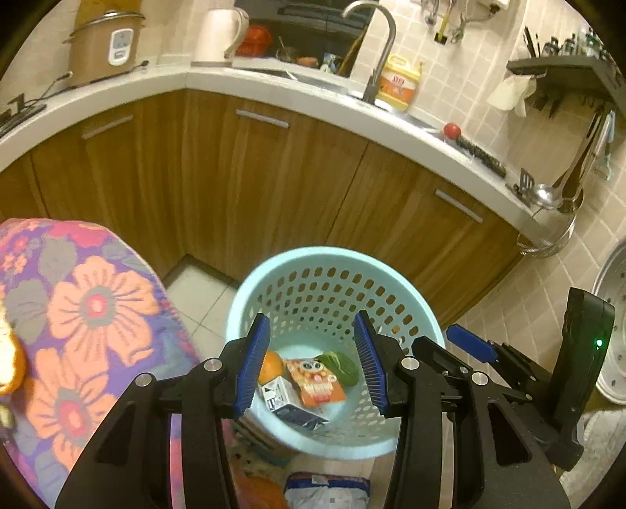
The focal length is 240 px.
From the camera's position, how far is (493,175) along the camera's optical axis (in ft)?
1.726

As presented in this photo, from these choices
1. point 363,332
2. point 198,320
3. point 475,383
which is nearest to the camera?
point 475,383

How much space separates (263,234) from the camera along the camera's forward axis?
28.19 inches

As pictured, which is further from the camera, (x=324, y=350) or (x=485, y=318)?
(x=485, y=318)

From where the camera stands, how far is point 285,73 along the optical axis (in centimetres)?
73.4

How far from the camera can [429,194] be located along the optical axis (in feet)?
1.567

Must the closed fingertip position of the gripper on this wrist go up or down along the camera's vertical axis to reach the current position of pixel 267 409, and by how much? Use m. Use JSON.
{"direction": "down", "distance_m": 0.095}

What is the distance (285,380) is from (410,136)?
49.4 cm

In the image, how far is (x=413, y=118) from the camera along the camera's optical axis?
76.8 cm

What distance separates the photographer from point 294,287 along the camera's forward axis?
34.6 centimetres

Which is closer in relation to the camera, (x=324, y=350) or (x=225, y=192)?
(x=324, y=350)

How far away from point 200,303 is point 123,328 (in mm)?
841

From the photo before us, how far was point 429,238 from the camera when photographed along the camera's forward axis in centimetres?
54.5

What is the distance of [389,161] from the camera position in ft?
1.522

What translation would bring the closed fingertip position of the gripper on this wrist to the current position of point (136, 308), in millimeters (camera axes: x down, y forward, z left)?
(4, 16, 136)

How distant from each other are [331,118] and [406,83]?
54.2 cm

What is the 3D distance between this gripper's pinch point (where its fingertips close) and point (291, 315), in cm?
27.7

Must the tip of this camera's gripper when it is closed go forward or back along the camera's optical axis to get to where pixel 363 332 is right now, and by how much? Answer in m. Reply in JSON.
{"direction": "back", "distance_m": 0.031}

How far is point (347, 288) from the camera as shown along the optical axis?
1.223 feet

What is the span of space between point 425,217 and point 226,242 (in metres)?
0.632

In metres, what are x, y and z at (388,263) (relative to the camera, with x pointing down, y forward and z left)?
(0.011, 0.635, -0.206)

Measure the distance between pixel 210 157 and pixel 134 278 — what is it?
0.544 metres

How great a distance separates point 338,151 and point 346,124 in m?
0.068

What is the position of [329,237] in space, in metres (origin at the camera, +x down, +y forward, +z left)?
(-0.058, 0.644, -0.044)

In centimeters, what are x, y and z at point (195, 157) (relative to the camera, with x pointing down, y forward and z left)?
(-30.1, 60.7, 34.7)

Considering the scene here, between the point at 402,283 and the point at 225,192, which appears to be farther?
the point at 225,192

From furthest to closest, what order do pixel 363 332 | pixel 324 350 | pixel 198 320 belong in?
pixel 198 320 → pixel 324 350 → pixel 363 332
